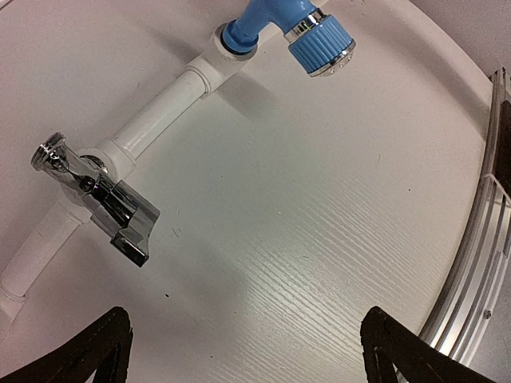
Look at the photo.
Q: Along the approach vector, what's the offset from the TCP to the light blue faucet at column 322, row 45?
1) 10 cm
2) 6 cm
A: 1) 10 cm
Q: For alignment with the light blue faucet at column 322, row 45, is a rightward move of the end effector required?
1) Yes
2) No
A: 1) Yes
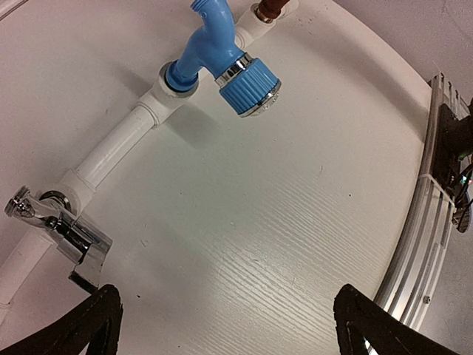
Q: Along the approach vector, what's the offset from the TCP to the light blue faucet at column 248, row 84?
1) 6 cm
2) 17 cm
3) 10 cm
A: 3) 10 cm
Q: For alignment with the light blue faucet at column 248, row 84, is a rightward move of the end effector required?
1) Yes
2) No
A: 1) Yes
